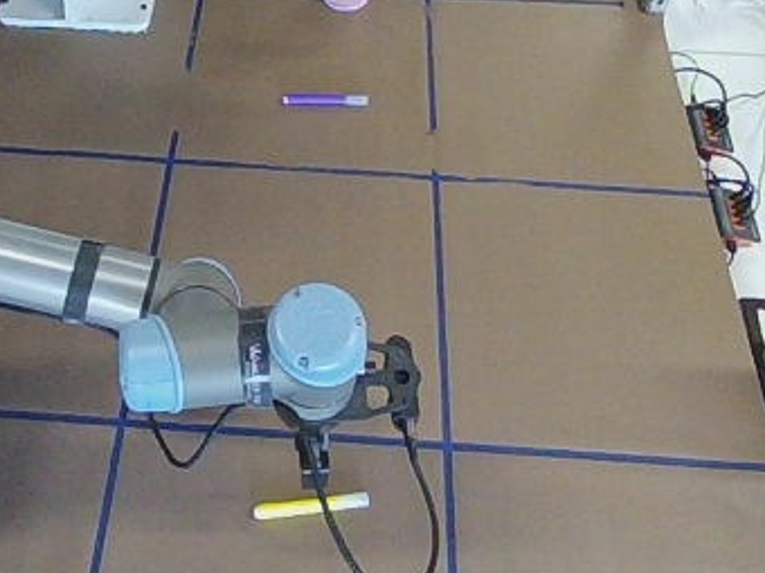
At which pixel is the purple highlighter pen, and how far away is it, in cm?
(289, 99), 131.9 cm
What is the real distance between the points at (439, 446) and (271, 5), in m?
0.799
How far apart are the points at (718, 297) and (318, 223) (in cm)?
55.1
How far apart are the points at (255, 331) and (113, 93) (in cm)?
78.1
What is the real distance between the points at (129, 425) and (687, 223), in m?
0.823
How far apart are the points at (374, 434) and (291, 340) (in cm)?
44.8
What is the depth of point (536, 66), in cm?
136.8
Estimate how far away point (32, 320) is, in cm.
110.4
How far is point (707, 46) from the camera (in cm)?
154.3
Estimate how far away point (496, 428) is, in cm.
102.0
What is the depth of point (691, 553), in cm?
93.7
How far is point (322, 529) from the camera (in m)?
0.952
